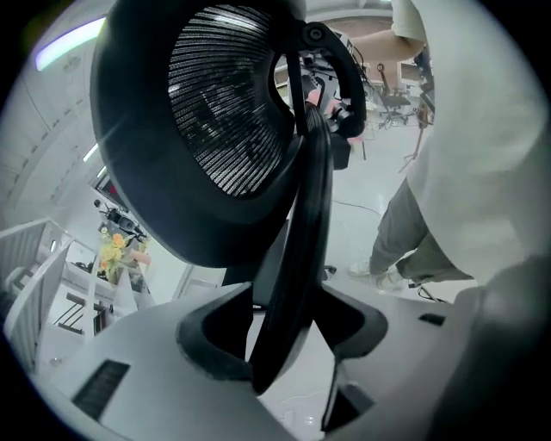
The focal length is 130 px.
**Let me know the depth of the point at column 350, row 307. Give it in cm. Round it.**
7 cm

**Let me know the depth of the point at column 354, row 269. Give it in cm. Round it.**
84 cm

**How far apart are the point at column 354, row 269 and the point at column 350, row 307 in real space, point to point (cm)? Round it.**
97 cm

